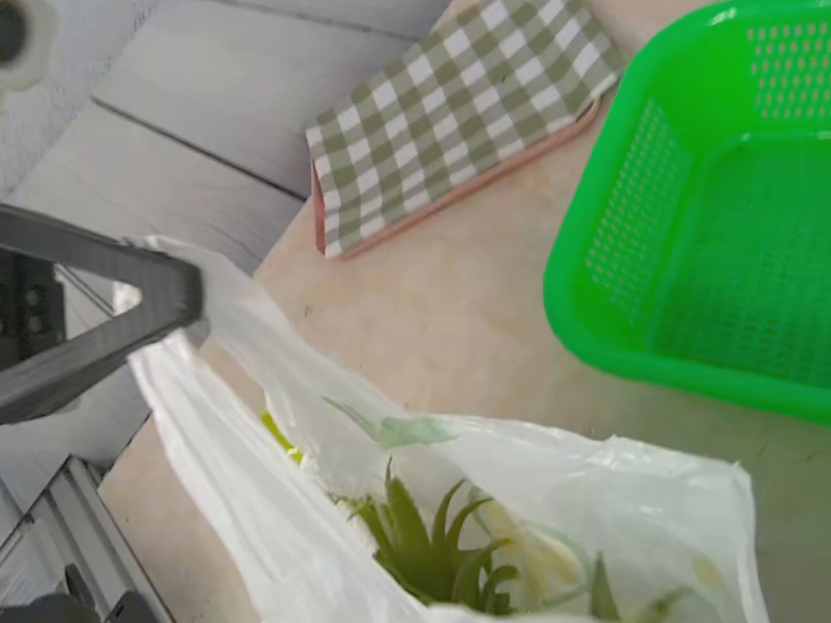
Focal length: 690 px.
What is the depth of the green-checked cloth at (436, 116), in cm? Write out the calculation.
Real size ≈ 31.2 cm
Edges: (319, 189), (596, 18)
Size in the image = √((596 - 319)² + (189 - 18)²) = 326 px
Distance = focal length × real size / size in the image = 690 × 31.2 / 326 = 66.0 cm
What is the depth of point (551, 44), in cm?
64.9
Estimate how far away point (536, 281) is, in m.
0.545
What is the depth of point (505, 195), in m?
0.604
